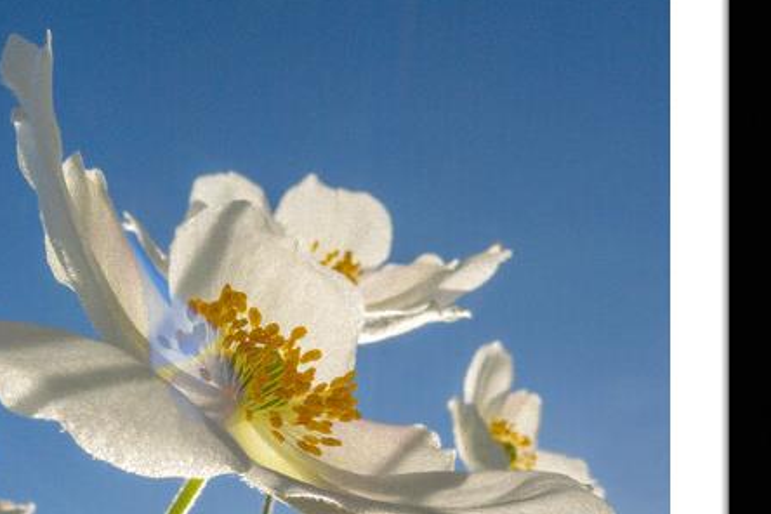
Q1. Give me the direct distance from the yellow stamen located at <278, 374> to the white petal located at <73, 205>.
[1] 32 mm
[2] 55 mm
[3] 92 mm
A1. 1

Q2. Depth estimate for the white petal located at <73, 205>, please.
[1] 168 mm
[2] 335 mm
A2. 1

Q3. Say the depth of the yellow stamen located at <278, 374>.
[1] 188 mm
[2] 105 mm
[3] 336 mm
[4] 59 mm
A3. 1

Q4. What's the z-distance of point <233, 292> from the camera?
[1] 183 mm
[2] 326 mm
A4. 1

